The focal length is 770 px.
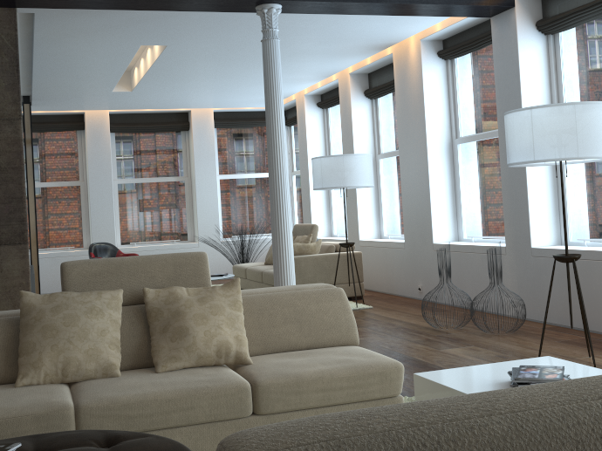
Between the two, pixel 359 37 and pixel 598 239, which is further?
pixel 359 37

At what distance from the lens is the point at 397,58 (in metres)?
9.37

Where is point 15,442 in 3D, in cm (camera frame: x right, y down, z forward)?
(-104, 79, 279)

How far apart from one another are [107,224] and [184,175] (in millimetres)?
1674

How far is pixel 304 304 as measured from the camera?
429 cm

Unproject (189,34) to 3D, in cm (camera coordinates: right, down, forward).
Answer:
(-113, -195, 778)

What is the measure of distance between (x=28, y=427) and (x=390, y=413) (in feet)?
9.32

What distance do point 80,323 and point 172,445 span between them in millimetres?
1244

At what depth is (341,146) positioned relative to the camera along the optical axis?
39.7ft

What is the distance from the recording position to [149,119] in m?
13.4

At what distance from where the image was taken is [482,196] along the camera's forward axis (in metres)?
8.46

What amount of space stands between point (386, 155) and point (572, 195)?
12.3 ft

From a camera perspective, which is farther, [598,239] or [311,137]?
[311,137]

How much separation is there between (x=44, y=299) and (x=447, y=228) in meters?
5.92

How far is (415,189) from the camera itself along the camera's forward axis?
9165 mm

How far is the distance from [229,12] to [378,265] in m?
4.41

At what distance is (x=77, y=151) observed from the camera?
1311 centimetres

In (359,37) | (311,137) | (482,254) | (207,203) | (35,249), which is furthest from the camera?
(207,203)

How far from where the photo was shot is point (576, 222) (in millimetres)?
7094

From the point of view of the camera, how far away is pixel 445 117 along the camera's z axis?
893cm

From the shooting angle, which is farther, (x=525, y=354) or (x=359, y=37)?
(x=359, y=37)

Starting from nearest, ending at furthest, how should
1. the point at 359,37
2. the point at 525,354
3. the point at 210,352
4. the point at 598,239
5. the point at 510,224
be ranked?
the point at 210,352, the point at 525,354, the point at 598,239, the point at 510,224, the point at 359,37

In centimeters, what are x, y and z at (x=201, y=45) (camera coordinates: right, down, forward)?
(-108, -196, 834)
